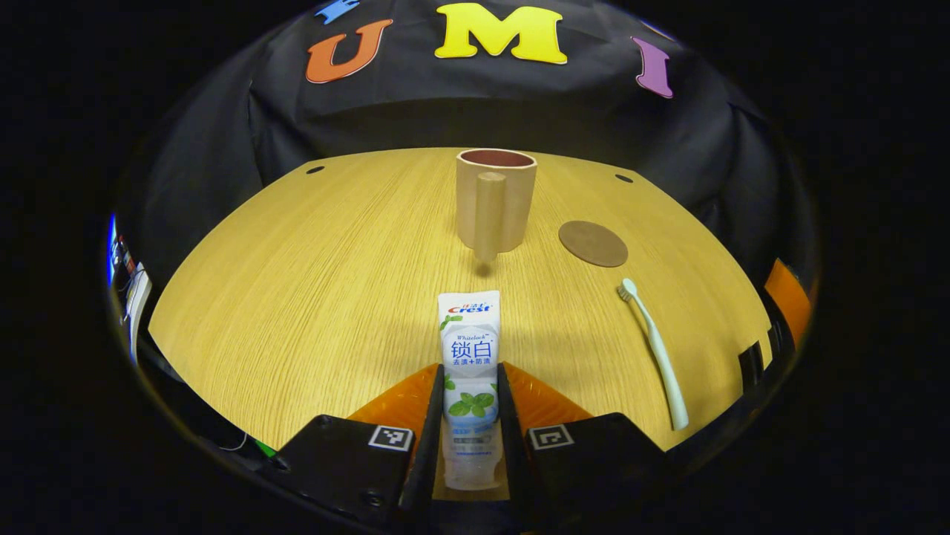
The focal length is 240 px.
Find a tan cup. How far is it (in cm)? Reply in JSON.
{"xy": [499, 177], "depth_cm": 16.5}
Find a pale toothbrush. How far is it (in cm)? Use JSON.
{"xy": [628, 288], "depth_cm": 19.5}
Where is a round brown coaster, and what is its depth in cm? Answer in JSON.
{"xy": [588, 240], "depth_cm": 26.2}
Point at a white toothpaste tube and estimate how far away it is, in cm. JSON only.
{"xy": [470, 310], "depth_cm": 13.2}
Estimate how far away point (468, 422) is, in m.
0.107
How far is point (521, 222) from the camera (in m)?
0.229
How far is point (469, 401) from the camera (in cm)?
11.3
